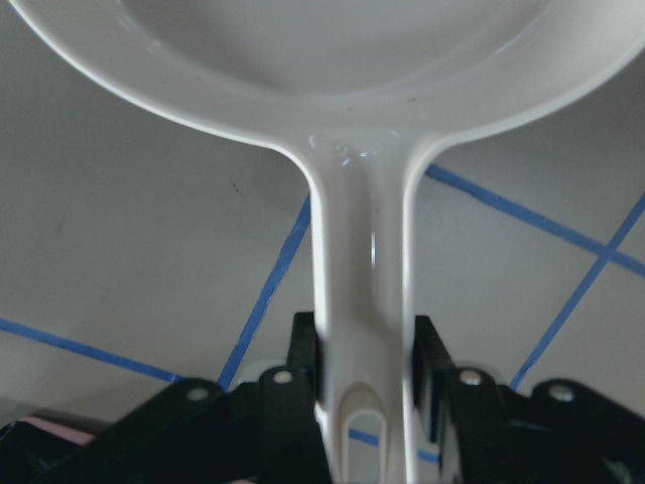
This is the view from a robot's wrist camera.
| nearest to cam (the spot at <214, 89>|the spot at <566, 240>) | The spot at <214, 89> |
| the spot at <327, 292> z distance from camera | 0.146 m |
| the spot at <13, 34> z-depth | 0.285 m |
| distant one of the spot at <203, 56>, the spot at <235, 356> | The spot at <235, 356> |
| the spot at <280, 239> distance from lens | 0.334 m |
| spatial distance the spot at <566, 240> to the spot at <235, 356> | 0.271 m |
